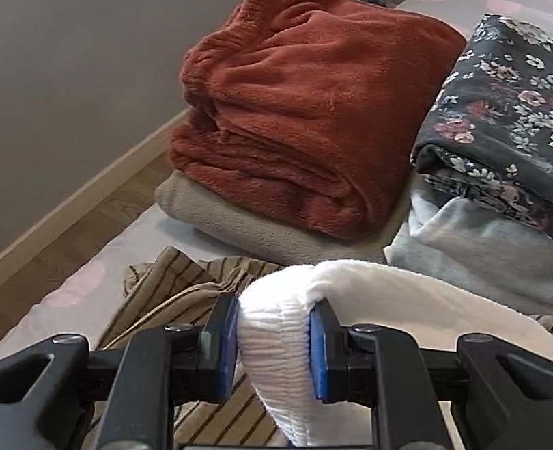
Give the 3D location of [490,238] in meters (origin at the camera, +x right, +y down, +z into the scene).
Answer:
(0.136, 0.010, 0.304)

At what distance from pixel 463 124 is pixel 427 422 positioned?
26.3 cm

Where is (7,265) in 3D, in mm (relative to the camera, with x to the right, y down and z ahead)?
(-710, 117, 1208)

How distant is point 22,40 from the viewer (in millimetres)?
1046

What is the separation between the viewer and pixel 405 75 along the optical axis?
0.39m

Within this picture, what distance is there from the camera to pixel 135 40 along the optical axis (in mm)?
1313

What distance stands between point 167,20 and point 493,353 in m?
1.48

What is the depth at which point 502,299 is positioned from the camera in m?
0.32

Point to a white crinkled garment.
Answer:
(382, 295)

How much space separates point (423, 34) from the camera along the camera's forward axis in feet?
1.41

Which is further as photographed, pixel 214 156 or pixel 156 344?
pixel 214 156

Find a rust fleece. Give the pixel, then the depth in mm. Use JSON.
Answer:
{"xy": [307, 111], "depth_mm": 365}

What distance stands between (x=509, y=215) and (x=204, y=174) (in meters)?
0.27

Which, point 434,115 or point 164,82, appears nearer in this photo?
point 434,115

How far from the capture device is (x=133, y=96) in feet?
4.52

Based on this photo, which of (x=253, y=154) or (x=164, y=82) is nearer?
(x=253, y=154)

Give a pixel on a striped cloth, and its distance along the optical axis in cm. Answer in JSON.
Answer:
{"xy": [171, 295], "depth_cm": 35.3}

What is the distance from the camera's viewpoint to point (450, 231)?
0.31 m

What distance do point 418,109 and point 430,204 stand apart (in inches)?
3.71

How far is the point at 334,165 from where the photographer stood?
14.13 inches
